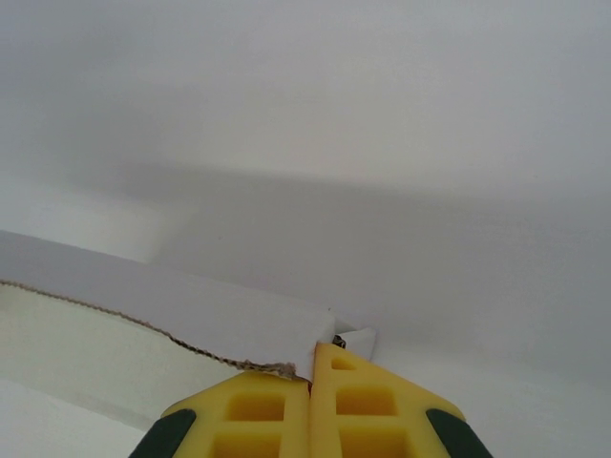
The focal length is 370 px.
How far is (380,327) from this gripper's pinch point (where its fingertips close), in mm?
111

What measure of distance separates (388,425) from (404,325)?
0.461 ft

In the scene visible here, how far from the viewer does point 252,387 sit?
73 millimetres

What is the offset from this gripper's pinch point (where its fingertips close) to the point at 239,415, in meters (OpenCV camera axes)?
(-0.014, 0.001, -0.022)

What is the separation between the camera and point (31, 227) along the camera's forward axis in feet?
0.92

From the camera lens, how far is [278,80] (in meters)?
0.27

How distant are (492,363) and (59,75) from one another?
0.40 m

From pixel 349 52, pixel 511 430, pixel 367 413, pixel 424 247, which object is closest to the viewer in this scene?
pixel 367 413

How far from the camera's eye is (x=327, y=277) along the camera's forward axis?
213 mm

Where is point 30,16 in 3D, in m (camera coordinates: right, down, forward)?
(-0.276, -0.210, 0.368)

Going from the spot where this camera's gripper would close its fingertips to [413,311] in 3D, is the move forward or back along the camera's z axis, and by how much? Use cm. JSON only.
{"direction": "forward", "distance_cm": 10.2}

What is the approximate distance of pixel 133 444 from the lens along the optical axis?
0.21m

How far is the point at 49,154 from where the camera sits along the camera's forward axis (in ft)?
0.99

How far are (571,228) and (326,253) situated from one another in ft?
0.42

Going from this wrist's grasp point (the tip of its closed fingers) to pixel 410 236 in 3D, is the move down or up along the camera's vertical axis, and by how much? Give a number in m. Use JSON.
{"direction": "up", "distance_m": 0.031}

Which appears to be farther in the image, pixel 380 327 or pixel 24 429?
pixel 24 429

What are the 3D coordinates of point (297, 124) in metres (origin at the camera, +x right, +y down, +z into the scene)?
(-0.007, -0.070, 0.250)

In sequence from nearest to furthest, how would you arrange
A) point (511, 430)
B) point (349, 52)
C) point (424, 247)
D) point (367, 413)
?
1. point (367, 413)
2. point (511, 430)
3. point (424, 247)
4. point (349, 52)

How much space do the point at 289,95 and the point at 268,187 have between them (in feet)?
0.23

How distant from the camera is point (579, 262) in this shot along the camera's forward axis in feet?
0.60

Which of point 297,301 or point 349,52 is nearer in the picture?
point 297,301

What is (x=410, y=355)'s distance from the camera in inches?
7.45

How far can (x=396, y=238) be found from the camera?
0.688 feet

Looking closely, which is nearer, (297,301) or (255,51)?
(297,301)

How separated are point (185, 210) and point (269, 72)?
0.383ft

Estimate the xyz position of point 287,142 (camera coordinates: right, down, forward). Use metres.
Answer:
(-0.013, -0.057, 0.247)

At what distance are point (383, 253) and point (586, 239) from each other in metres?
0.10
